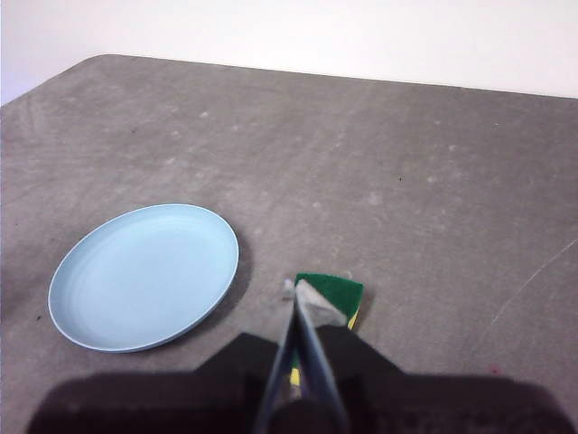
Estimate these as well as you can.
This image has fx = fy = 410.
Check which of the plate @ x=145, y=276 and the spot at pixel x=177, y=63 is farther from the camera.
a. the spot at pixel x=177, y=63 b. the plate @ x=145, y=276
a
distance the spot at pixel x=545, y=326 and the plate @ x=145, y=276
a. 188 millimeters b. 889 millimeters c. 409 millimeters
c
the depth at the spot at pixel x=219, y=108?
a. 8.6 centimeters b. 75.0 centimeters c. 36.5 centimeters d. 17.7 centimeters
b
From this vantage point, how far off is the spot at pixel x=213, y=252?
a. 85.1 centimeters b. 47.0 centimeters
b
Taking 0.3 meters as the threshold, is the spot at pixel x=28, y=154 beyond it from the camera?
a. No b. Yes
b
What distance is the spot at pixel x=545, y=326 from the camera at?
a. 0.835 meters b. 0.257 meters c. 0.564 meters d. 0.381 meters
d
